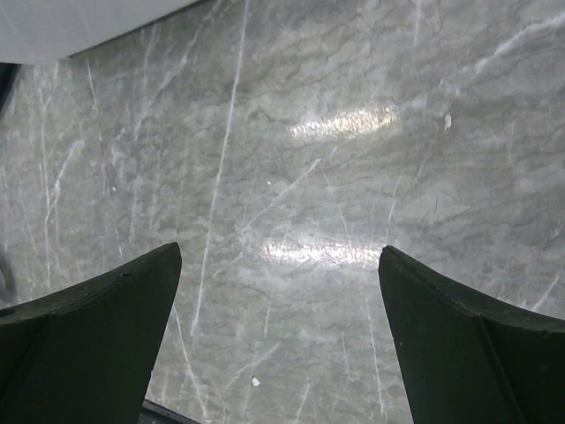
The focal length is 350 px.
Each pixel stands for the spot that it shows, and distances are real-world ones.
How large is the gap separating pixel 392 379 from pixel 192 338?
0.660 feet

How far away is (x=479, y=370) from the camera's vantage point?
69 millimetres

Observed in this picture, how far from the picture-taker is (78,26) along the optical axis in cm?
25.8

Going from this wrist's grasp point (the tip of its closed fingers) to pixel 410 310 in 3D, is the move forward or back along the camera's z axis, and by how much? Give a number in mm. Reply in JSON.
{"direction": "back", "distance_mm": 40}

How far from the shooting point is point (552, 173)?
0.570 feet

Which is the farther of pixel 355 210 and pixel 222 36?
pixel 222 36

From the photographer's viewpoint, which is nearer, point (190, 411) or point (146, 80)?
point (146, 80)

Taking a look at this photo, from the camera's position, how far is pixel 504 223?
7.43 inches

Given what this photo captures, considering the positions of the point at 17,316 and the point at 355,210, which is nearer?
the point at 17,316

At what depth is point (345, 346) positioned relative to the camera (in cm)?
25.5

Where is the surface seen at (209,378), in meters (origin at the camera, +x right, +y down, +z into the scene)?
(-0.079, 0.168, 0.345)

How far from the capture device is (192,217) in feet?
1.035

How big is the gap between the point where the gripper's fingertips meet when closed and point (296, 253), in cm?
11.6

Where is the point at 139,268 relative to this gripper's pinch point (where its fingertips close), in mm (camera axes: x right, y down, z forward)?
(-43, 1, -37)

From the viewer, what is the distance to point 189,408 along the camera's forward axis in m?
0.373

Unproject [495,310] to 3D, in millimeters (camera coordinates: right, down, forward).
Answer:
(48, 23, 79)

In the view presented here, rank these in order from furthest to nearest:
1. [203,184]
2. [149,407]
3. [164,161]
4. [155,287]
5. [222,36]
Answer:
1. [149,407]
2. [164,161]
3. [203,184]
4. [222,36]
5. [155,287]

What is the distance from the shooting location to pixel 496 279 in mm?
195

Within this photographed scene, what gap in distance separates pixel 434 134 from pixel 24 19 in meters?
0.280

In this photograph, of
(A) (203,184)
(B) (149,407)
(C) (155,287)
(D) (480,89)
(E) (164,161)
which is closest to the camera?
(C) (155,287)

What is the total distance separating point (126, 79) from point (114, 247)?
0.183 meters

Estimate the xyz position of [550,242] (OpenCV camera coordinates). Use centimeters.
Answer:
(13.7, 1.7, 17.9)

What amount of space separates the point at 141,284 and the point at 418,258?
166 mm

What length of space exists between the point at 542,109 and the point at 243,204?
20.3 cm

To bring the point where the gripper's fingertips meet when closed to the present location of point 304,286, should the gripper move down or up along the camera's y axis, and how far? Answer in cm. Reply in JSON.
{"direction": "down", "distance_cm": 4.0}

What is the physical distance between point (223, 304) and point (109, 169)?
0.632ft

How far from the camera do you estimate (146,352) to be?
0.378ft
